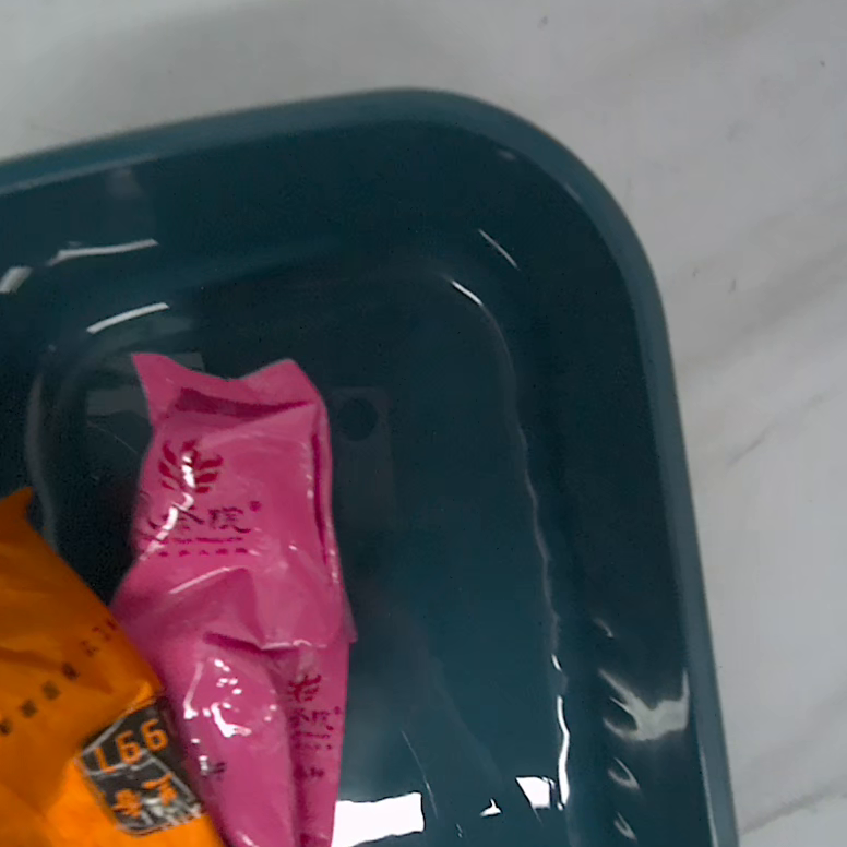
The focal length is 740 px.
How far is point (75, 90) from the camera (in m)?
0.194
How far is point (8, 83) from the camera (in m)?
0.193
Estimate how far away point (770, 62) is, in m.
0.196
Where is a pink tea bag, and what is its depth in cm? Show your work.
Location: (231, 588)
Edges: (111, 604), (348, 617)
Size in the image = √((348 - 111)² + (617 - 604)²) = 237 px
Physical size ≈ 4.7 cm
Distance from the camera = focal length × physical size / size in the image = 740 × 4.7 / 237 = 14.7 cm
